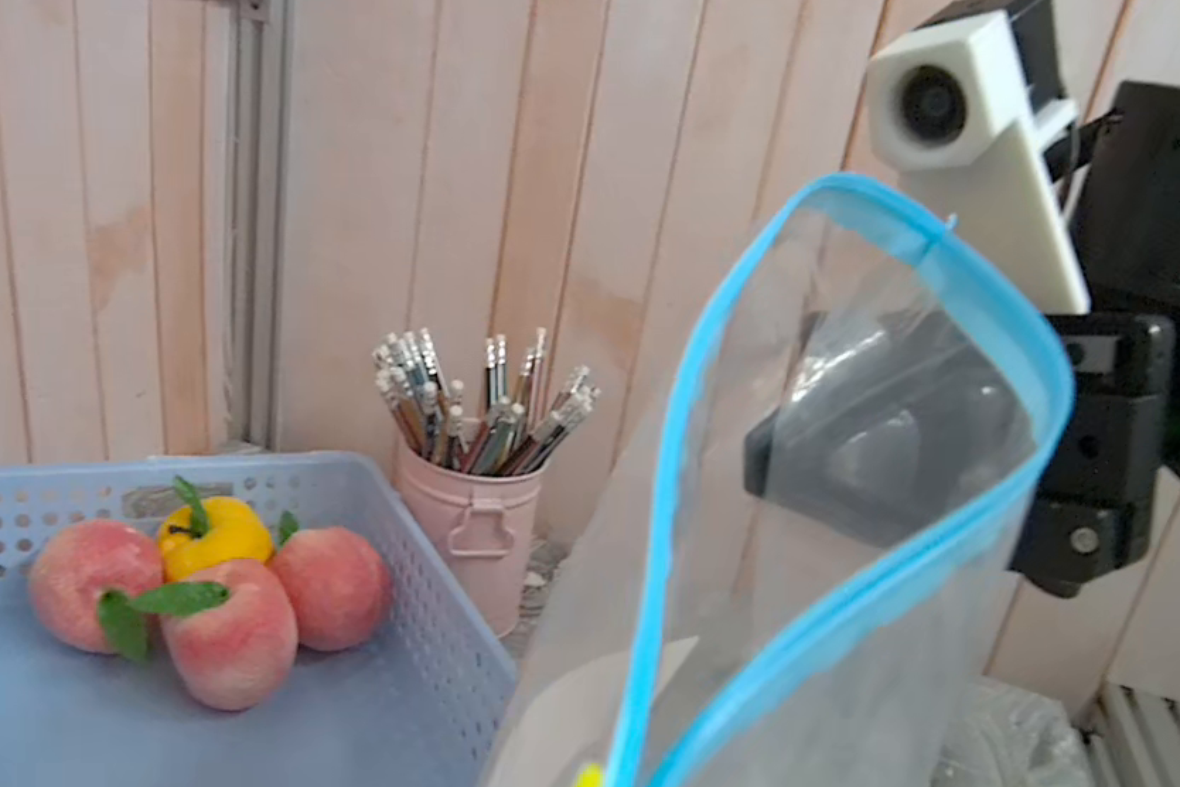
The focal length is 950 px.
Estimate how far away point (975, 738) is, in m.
0.606
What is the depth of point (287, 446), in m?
0.834
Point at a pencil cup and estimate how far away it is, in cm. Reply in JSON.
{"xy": [470, 511], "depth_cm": 57.2}
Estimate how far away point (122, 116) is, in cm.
62.3
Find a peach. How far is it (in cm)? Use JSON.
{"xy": [328, 565], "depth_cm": 54.4}
